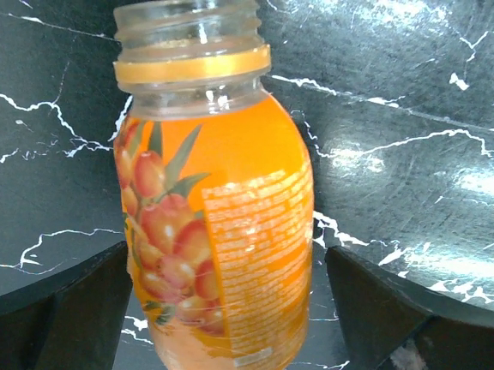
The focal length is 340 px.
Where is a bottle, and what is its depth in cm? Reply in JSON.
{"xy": [213, 162], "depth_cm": 8.3}
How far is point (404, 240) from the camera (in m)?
0.16
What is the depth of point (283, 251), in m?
0.10
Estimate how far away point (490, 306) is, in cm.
18.6
